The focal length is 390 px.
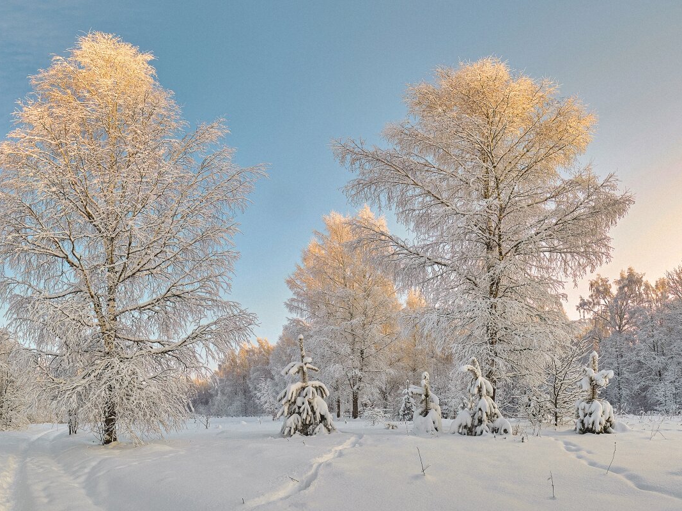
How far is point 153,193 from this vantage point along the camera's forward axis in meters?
9.00

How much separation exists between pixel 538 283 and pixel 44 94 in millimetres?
11981

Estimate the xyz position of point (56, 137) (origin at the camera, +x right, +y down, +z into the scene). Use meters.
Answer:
(-5.95, -2.47, 8.25)

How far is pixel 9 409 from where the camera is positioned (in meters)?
20.3

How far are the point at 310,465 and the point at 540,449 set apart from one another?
2.80m

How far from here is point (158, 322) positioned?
30.2ft

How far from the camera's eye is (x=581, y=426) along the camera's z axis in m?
6.24

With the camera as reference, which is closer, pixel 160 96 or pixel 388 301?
pixel 160 96

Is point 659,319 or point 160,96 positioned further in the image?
point 659,319

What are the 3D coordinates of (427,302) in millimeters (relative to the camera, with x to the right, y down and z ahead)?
(2042, 1113, 9320)

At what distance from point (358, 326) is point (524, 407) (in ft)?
31.1

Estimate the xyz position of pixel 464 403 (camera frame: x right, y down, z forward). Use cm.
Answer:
(276, 331, 882)

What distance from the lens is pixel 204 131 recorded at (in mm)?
9564

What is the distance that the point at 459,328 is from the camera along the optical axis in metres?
8.41

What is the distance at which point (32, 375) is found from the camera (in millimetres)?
7653

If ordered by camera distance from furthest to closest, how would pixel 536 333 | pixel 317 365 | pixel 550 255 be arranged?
pixel 317 365 → pixel 550 255 → pixel 536 333

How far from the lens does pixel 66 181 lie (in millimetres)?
8049

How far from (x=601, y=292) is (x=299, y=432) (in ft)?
97.4

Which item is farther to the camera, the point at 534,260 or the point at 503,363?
the point at 534,260

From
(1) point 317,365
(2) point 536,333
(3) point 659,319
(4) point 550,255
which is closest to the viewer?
(2) point 536,333

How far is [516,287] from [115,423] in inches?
341

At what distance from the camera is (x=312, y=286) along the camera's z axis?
1961 cm

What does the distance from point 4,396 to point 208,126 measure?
20.2 m
